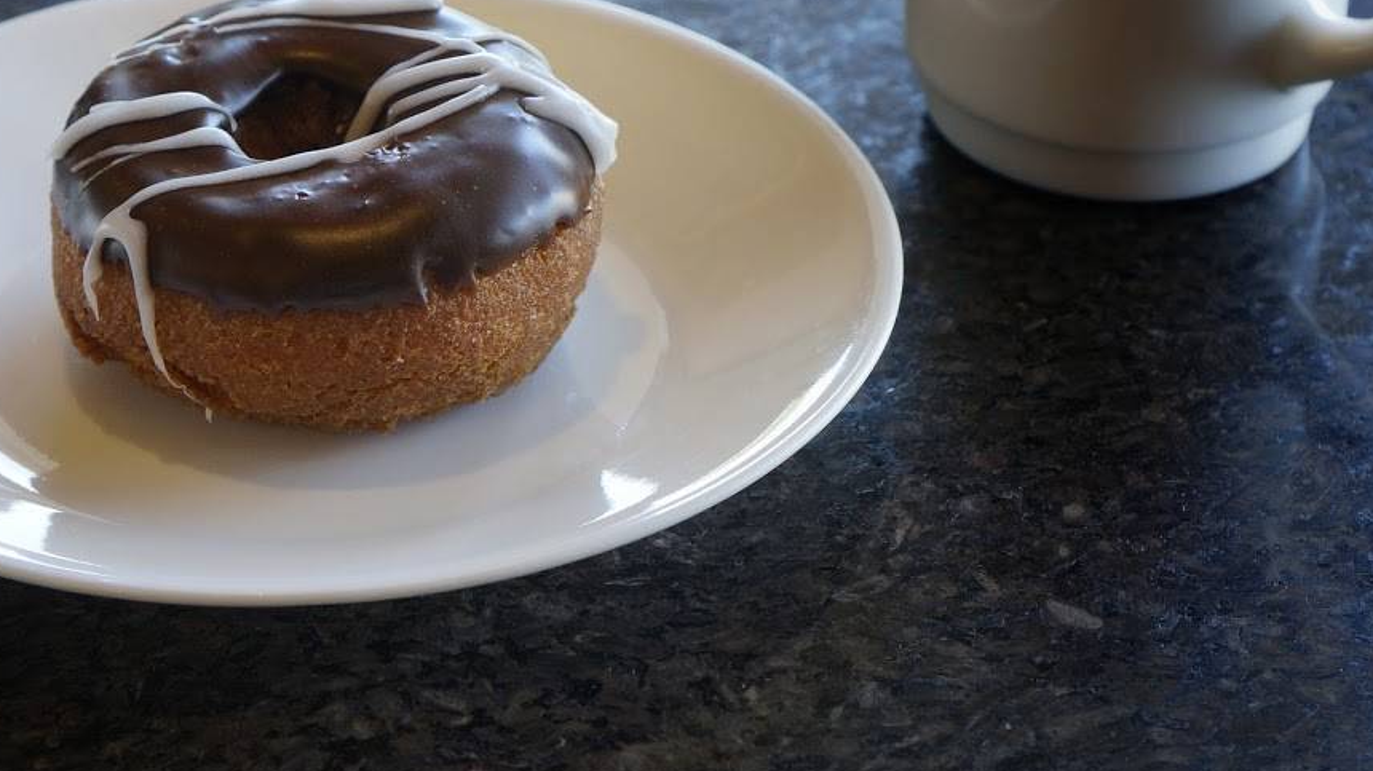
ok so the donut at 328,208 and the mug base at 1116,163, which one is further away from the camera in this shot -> The mug base, I'd say.
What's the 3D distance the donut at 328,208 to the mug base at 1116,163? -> 15.8 centimetres or so.
